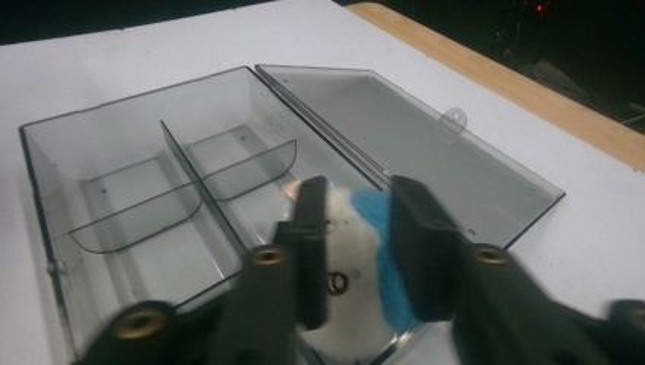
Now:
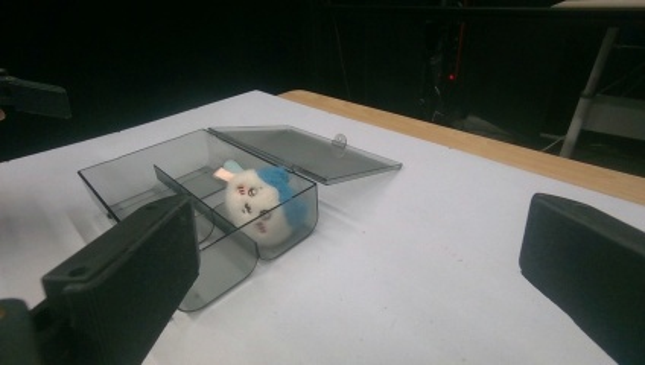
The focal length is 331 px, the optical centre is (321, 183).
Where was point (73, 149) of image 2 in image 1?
[53, 50]
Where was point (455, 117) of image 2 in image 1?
[526, 61]
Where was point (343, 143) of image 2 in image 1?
[459, 125]
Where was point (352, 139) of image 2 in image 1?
[467, 114]
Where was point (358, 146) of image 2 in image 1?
[481, 135]
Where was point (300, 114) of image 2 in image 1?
[384, 50]
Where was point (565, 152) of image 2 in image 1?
out of view
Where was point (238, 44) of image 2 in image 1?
out of view
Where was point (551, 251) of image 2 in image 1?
on the gripper
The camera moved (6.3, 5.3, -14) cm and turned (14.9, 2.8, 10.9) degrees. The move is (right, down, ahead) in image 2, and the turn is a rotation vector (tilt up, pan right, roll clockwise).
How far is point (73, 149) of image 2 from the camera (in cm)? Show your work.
Match in image 1: (53, 50)
Lens distortion: small
Corrected for the turn = (53, 50) rotated by (-14.9, -2.8, -10.9) degrees = (27, 191)
Shift in x = 27 - 73 = -46 px
Pixels from centre = 27 - 321 = -294 px
Depth = (focal length * move right - pixels from centre * move ahead) / shift = (331 * 6.3 - (-294) * (-14)) / (-46) = (2085.3 - 4116) / (-46) = -2030.7 / (-46) = 44.1 cm
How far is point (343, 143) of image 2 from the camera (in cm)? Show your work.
Match in image 1: (459, 125)
Lens distortion: small
Corrected for the turn = (459, 125) rotated by (-14.9, -2.8, -10.9) degrees = (433, 189)
Shift in x = 433 - 343 = 90 px
Pixels from centre = 433 - 321 = 112 px
Depth = (focal length * move right - pixels from centre * move ahead) / shift = (331 * 6.3 - 112 * (-14)) / 90 = (2085.3 - (-1568)) / 90 = 3653.3 / 90 = 40.6 cm
